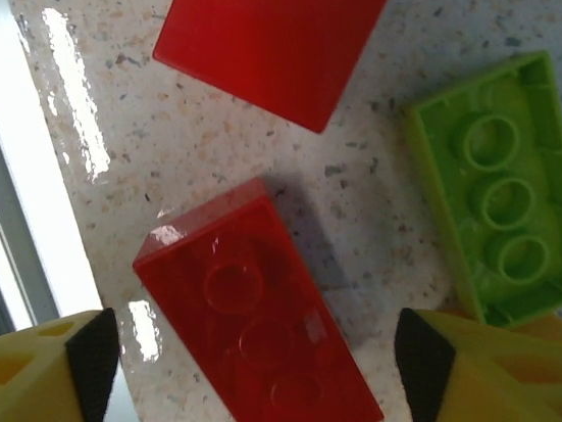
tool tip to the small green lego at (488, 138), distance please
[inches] 2.8 inches
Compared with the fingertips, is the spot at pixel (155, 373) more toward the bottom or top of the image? bottom
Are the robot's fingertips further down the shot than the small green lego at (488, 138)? yes
